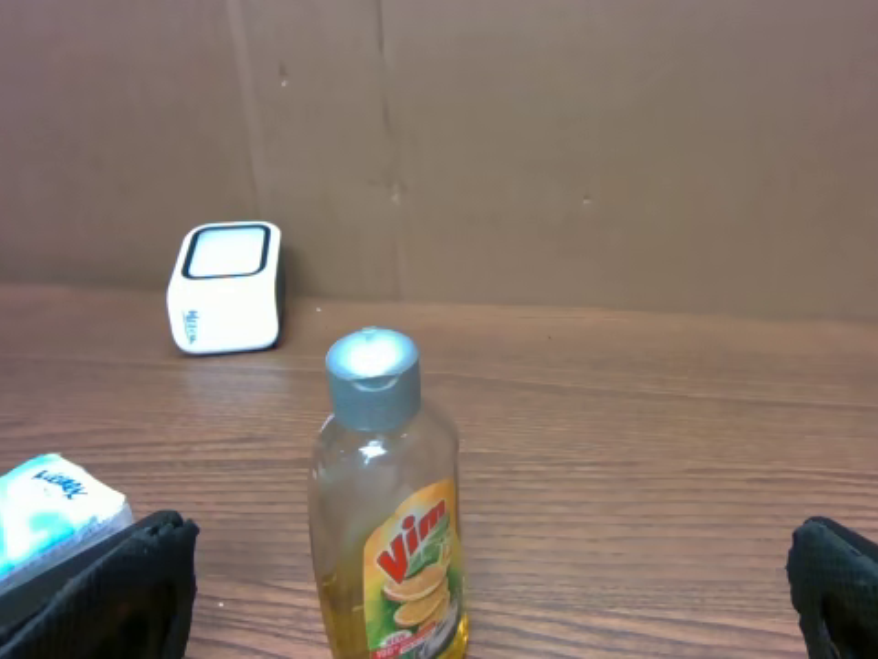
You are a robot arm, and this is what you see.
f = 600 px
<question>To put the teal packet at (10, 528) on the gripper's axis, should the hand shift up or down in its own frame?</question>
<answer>down</answer>
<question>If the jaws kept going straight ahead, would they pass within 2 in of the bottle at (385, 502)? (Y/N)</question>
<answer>N</answer>
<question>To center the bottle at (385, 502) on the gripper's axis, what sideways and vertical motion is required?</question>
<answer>1.7 in to the left and 2.8 in down</answer>
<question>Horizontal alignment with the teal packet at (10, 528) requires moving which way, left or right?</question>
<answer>left</answer>
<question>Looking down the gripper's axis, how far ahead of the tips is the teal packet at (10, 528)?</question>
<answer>3.0 in</answer>
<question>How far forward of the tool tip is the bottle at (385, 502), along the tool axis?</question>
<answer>3.5 in</answer>
